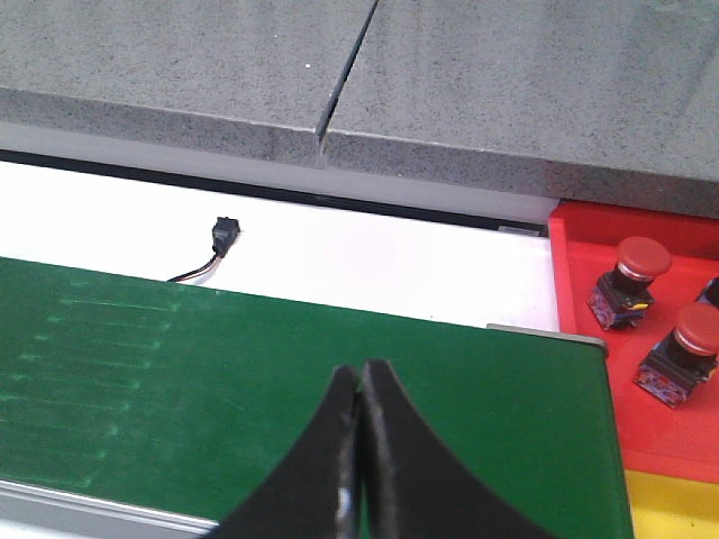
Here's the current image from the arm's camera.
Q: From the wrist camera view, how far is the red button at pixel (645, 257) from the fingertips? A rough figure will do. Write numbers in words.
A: Three hundred fifty-nine millimetres
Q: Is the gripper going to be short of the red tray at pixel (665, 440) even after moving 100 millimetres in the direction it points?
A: Yes
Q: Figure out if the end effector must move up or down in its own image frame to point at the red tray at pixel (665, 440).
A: Down
